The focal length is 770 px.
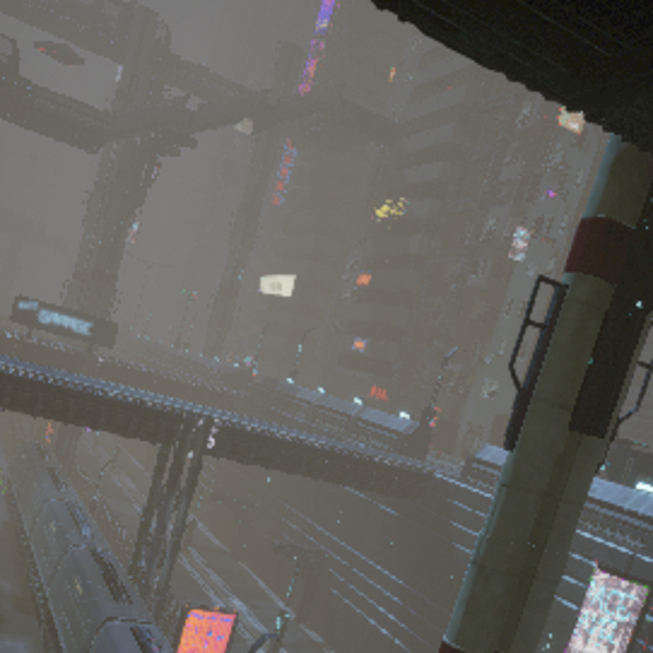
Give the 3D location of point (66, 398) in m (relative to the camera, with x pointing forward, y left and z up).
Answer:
(31.97, 11.07, -3.19)

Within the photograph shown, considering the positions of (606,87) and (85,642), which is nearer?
(606,87)

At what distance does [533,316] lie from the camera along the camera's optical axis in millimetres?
56446

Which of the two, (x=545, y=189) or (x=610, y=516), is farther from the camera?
(x=545, y=189)

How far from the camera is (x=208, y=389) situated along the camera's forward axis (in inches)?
2564

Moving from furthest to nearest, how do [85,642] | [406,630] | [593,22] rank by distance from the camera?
[406,630]
[85,642]
[593,22]

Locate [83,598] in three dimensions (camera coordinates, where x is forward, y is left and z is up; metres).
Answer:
(27.77, 9.45, -10.55)

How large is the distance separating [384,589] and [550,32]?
33810 millimetres

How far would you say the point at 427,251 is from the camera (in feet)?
221

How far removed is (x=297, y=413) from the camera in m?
56.5

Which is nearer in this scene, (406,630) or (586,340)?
(586,340)

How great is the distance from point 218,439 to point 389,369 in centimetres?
3401

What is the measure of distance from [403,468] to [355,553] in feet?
25.8

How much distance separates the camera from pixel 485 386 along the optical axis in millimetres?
58575

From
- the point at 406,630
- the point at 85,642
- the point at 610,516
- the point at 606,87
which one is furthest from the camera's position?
the point at 406,630

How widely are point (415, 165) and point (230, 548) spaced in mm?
36776

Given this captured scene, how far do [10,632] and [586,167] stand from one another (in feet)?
154

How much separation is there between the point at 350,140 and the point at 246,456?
5182 cm

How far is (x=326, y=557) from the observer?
46147 mm

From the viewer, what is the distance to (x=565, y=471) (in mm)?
16279

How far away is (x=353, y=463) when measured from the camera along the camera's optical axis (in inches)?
1480

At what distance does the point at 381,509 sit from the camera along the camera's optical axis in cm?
4264

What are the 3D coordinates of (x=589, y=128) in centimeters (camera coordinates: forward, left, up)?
(5800, -1755, 1253)
